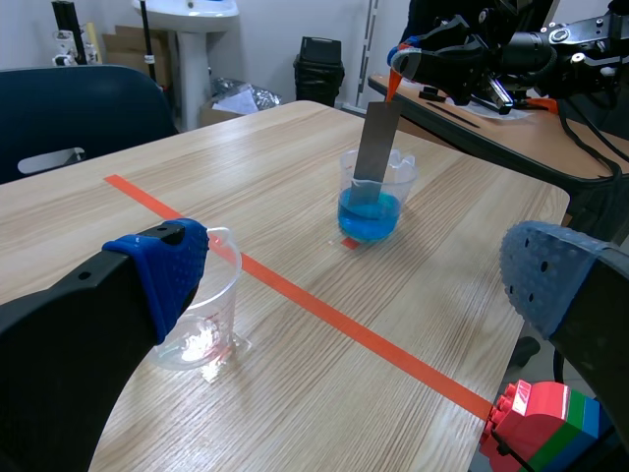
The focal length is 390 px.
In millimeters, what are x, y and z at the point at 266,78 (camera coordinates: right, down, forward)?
(-340, -1102, 2576)

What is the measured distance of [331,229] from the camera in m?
0.49

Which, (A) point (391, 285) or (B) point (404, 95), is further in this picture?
(B) point (404, 95)

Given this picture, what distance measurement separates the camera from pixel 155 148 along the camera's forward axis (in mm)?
617

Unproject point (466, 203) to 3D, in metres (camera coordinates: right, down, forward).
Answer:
(0.229, -0.061, 0.595)

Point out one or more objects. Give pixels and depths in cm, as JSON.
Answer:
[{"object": "plate", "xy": [373, 148], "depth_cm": 41.7}, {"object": "red toy brick block", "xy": [536, 424], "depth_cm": 28.2}]

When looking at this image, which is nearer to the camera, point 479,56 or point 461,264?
point 479,56

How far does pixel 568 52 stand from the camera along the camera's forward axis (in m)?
0.38

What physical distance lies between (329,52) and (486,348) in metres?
2.40

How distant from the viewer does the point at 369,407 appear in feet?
0.98

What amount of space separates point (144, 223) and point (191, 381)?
228mm

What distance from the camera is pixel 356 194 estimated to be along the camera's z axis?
0.45 metres

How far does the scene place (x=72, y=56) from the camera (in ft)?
5.25

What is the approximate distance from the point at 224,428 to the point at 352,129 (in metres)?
0.66

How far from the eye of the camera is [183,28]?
83.77 inches

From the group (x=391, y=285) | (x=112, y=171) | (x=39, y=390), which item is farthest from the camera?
(x=112, y=171)

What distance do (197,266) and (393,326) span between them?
0.955 ft

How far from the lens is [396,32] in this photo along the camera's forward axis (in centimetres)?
239.8
